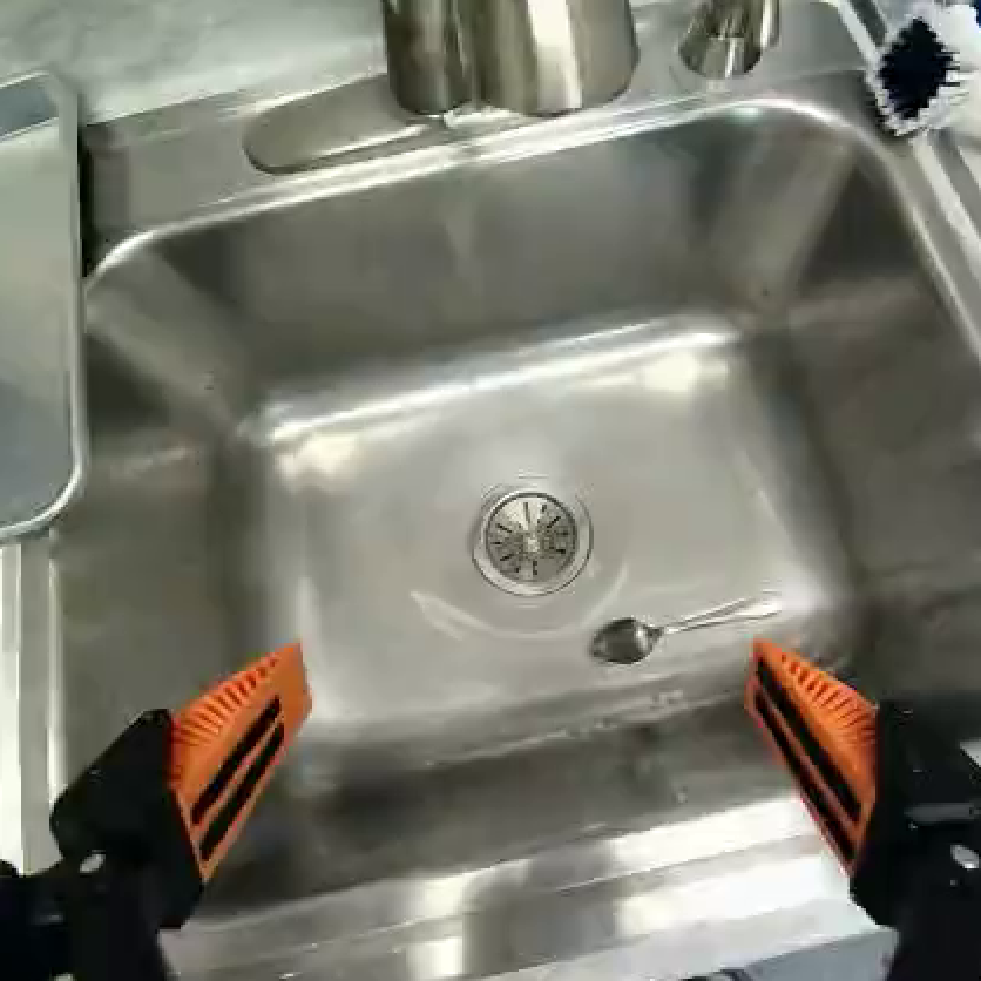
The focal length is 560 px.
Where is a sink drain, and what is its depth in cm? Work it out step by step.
Pixel: (533, 538)
Edges: (477, 542), (590, 542)
Size in pixels = 590 - 477 = 113 px
True size ≈ 10.3 cm
Distance = focal length · true size / size in pixels = 560 · 10.3 / 113 = 51.0 cm
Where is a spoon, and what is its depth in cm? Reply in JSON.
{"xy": [623, 641], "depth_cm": 48.9}
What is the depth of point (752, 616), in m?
0.487
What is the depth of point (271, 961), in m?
0.257
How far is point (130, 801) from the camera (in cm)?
11.0
